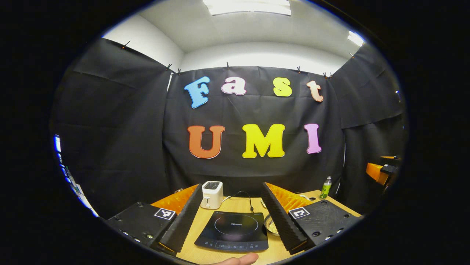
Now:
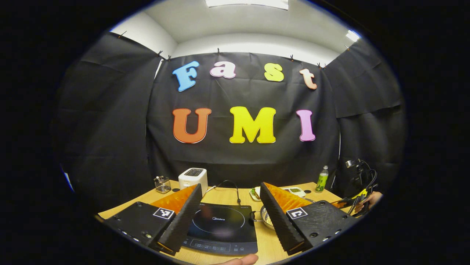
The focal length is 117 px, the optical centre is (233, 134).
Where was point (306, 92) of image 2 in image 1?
[313, 106]
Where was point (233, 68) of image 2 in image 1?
[243, 84]
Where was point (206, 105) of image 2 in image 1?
[219, 123]
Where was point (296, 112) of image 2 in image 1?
[304, 126]
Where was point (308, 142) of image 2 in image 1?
[314, 154]
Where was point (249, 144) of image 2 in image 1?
[261, 158]
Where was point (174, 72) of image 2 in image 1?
[185, 87]
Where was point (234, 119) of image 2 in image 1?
[247, 136]
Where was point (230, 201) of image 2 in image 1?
[244, 209]
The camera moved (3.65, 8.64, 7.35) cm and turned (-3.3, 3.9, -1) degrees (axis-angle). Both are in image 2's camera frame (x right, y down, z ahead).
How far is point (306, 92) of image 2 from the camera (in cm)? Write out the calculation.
Match in image 1: (313, 106)
Lens distortion: too large to triangulate
Estimated depth ≈ 86.0 cm
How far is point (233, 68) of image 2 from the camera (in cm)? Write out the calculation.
Match in image 1: (243, 84)
Lens distortion: too large to triangulate
Estimated depth ≈ 91.8 cm
